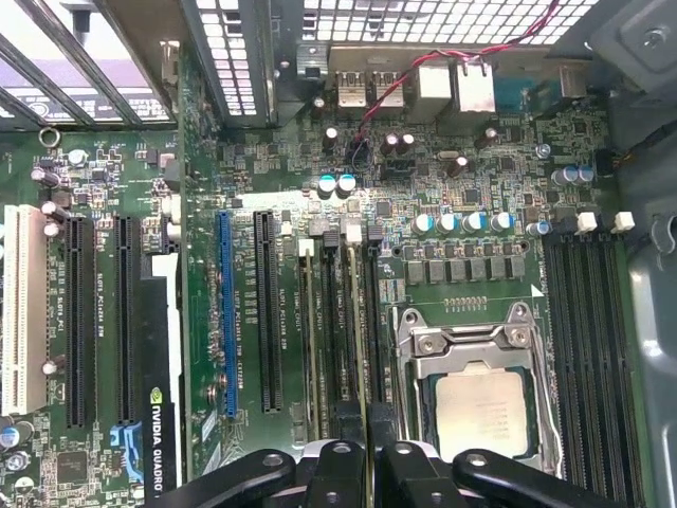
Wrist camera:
From the camera's viewpoint, the farther of the point at (202, 346) and the point at (428, 441) is the point at (428, 441).
From the camera's viewpoint, the farther of the point at (250, 342) and the point at (179, 300) is the point at (250, 342).
The distance from the camera to the point at (507, 422) is 7.7 inches.
The segment joining the point at (179, 300) and the point at (250, 342) has a length of 2.8 inches.
The distance between the camera and the point at (288, 461) comes out to 4.1 inches.
Going straight from the point at (202, 346) to the point at (288, 461) covers 2.0 inches.
